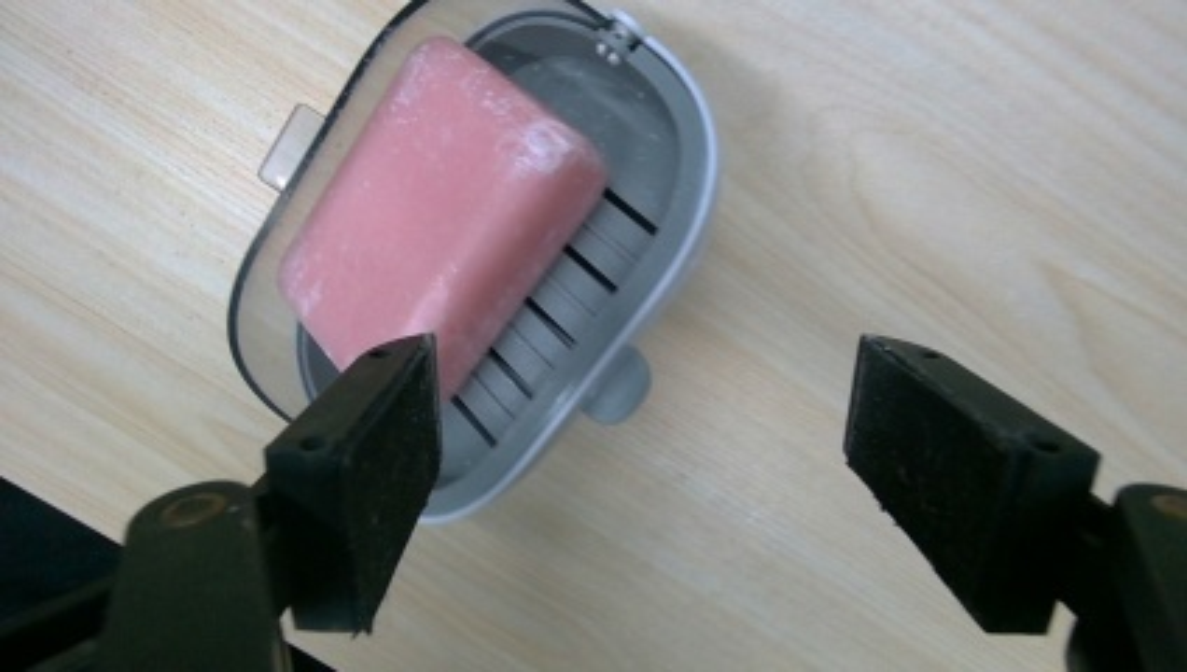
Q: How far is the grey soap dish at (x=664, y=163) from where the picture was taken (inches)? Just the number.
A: 6.2
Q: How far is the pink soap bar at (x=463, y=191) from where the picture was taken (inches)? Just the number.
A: 5.8
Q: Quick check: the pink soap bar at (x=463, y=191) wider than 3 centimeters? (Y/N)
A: Y
